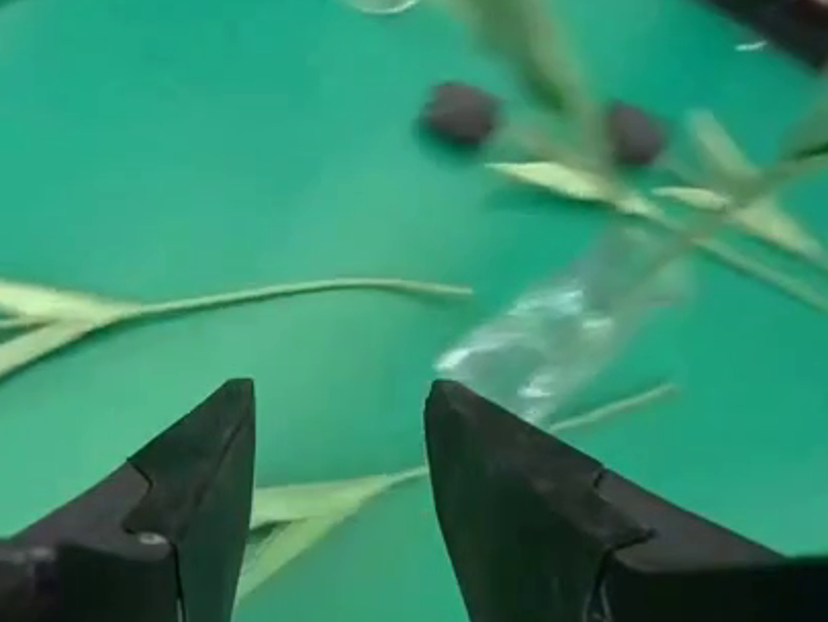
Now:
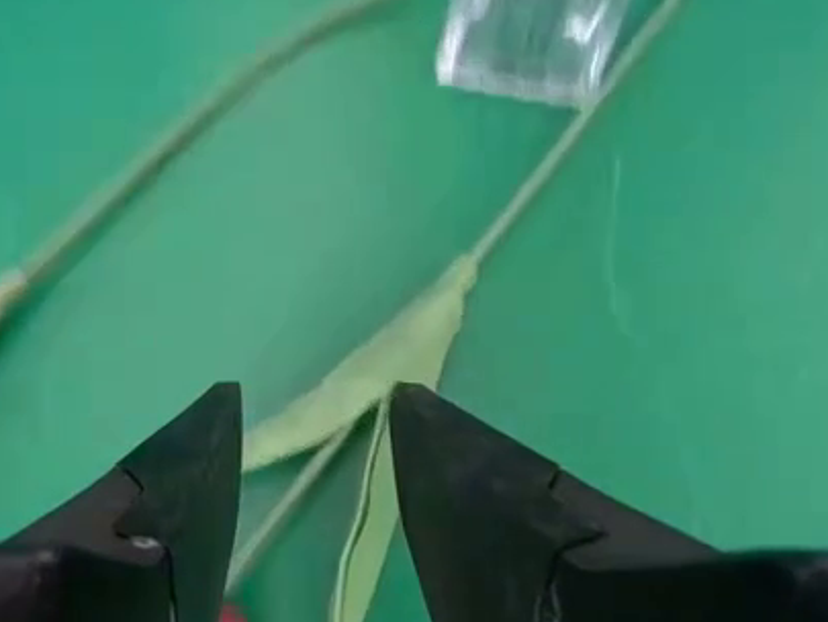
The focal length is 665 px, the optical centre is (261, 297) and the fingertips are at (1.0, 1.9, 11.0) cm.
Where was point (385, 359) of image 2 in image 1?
[300, 500]
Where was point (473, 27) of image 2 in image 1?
[473, 354]
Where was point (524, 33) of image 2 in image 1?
[500, 376]
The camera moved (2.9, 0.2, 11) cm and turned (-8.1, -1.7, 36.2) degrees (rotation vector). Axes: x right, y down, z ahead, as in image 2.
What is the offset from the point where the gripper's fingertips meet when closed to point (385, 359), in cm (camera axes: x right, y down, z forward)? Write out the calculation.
Match in image 1: (300, 500)
Lens distortion: small
Corrected for the turn = (300, 500) rotated by (8.1, 1.7, -36.2) degrees = (399, 341)
Disparity in y = 341 - 359 = -18 px
Pixels from centre = 341 - 297 = 44 px
Depth = (focal length * move down - pixels from centre * move ahead) / disparity = (665 * 0.2 - 44 * 11) / (-18) = (133 - 484) / (-18) = -351 / (-18) = 19.5 cm
Right of the camera = (x - centre x) * depth / focal length = (385 - 261) * 19.5 / 665 = 3.6 cm
Down from the camera = (y - centre y) * depth / focal length = (359 - 297) * 19.5 / 665 = 1.8 cm
From the fingertips = (right, down, depth) - fingertips = (3.6, 1.8, 19.5) - (1.0, 1.9, 11.0) = (2.6, -0.1, 8.5) cm
Between the fingers? no
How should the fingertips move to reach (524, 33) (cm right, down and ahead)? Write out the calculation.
Match in image 1: (500, 376)
Lens distortion: small
Corrected for the turn = (500, 376) rotated by (8.1, 1.7, -36.2) degrees = (495, 123)
Disparity in y = 123 - 33 = 90 px
Pixels from centre = 123 - 297 = -174 px
Depth = (focal length * move down - pixels from centre * move ahead) / disparity = (665 * 0.2 - (-174) * 11) / 90 = (133 - (-1914)) / 90 = 2047 / 90 = 22.7 cm
Right of the camera: about 9.1 cm
Down from the camera: about -9.1 cm
From the fingertips = (right, down, depth) - fingertips = (9.1, -9.1, 22.7) - (1.0, 1.9, 11.0) = (8.1, -11.0, 11.7) cm
Between the fingers? no
